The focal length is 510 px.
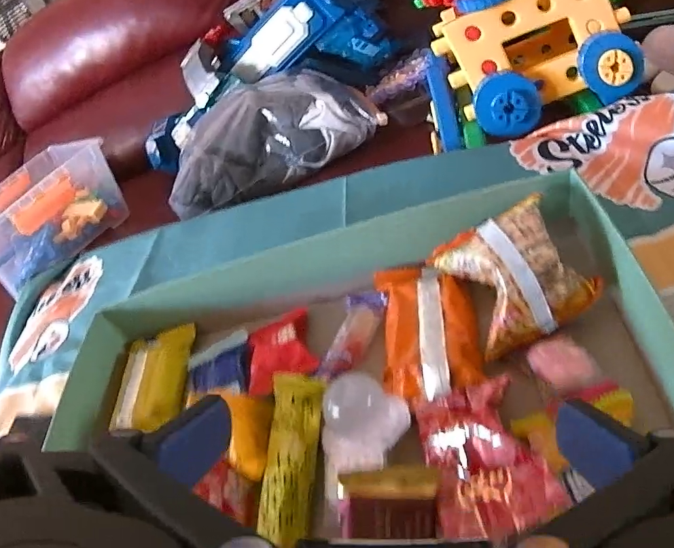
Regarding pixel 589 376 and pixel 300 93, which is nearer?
pixel 589 376

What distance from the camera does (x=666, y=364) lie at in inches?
8.05

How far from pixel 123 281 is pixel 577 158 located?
458 mm

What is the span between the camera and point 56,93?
1.032 meters

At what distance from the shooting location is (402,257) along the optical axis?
33.8 centimetres

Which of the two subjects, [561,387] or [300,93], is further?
[300,93]

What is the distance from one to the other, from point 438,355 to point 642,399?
0.376ft

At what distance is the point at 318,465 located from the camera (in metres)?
0.264

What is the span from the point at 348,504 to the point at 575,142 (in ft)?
1.171

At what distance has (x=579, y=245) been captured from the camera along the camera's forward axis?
0.303 m

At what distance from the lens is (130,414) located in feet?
1.067

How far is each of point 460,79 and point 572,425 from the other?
445 mm

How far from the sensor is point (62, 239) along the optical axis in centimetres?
71.8

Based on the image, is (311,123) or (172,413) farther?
(311,123)

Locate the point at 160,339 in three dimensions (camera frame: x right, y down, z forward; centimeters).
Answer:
(-14.0, 5.1, 38.0)

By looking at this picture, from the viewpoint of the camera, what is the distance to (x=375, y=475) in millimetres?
217

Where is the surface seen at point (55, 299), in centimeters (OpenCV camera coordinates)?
(-34.1, 2.9, 54.2)

